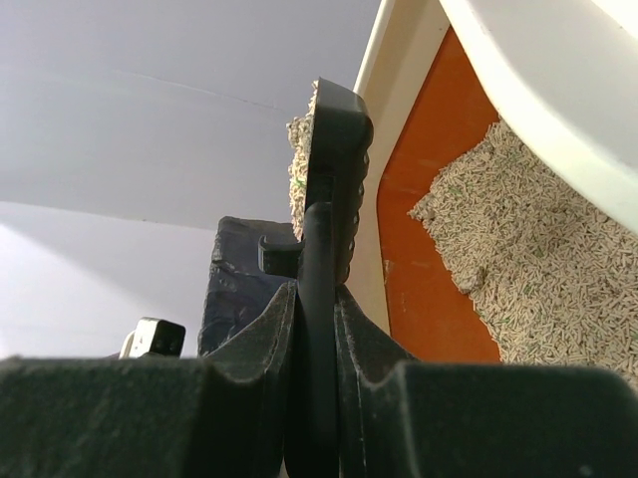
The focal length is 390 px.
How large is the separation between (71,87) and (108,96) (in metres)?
0.058

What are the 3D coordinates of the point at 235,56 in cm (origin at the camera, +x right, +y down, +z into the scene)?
(-12.9, -28.8, 59.9)

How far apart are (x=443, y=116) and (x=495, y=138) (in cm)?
5.3

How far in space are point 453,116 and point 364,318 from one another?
0.308m

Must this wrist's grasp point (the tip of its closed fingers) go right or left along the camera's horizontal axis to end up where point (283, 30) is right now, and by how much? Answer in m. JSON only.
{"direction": "left", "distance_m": 0.050}

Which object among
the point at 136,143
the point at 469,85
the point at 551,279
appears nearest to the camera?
the point at 551,279

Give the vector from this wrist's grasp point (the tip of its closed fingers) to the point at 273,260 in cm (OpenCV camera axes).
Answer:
(-1.6, -1.3, 0.3)

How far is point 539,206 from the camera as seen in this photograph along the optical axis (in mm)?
312

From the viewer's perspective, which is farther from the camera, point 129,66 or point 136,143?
point 136,143

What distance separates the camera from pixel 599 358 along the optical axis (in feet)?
0.786

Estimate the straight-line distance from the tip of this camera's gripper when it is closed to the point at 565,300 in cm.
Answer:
21.2

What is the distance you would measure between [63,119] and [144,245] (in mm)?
329

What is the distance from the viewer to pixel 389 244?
1.301ft

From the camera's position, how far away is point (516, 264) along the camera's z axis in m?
0.321

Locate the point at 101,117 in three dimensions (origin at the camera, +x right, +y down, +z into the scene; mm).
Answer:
(-399, -231, 709)

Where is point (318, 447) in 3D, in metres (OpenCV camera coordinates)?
(0.000, 0.044, 0.084)

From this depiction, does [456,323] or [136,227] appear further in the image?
[136,227]

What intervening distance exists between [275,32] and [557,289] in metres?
0.501

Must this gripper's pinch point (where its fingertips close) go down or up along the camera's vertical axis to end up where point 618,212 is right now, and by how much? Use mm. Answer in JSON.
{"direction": "up", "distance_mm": 27}

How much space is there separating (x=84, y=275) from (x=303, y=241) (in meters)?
0.901

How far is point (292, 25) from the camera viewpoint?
55.4 cm

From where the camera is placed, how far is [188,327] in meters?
0.863

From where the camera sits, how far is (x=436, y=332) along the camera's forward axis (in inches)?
13.27

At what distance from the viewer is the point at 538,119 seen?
0.354ft

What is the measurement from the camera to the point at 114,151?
2.564 feet

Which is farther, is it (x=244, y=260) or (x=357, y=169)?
(x=244, y=260)

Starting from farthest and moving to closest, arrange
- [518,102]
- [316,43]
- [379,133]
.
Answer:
1. [316,43]
2. [379,133]
3. [518,102]
